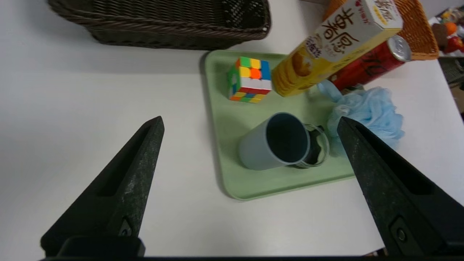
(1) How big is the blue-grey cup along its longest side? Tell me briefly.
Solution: Best guess, 0.111 m.
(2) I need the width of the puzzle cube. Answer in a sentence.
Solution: It's about 0.077 m across.
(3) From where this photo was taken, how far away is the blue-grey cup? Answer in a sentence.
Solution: The camera is 0.357 m from the blue-grey cup.
